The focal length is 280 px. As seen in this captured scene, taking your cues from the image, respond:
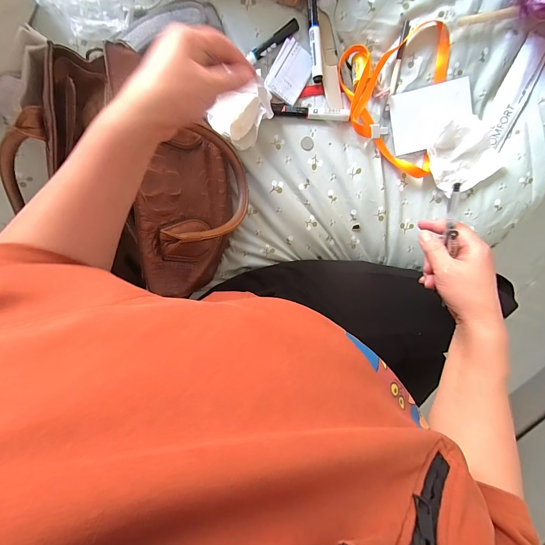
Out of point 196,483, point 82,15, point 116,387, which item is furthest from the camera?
point 82,15

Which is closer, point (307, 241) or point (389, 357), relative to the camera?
point (389, 357)

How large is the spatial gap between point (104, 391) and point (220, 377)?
5.3cm

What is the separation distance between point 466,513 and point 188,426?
196mm

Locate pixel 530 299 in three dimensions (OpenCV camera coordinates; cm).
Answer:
(115.6, 12.2, 127.3)

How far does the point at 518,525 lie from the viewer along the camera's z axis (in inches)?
10.11

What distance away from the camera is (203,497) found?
0.322ft

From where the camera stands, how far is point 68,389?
11.9 centimetres

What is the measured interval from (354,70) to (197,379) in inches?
19.59

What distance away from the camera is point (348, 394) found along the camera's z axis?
0.195m

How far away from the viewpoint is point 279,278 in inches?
16.82

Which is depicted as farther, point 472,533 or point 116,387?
point 472,533

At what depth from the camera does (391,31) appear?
432 millimetres

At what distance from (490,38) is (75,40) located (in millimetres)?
619

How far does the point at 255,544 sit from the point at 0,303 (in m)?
0.184

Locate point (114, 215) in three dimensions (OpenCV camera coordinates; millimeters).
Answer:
(-155, -56, 280)

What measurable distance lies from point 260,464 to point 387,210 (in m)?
0.452

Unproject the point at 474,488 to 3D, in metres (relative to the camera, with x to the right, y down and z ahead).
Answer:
(0.145, 0.155, 0.204)

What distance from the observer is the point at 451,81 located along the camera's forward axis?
438mm

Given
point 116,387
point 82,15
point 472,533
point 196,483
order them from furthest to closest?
point 82,15
point 472,533
point 116,387
point 196,483

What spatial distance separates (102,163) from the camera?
244mm

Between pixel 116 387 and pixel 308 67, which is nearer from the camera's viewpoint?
pixel 116 387

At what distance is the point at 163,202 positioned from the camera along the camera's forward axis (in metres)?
0.361
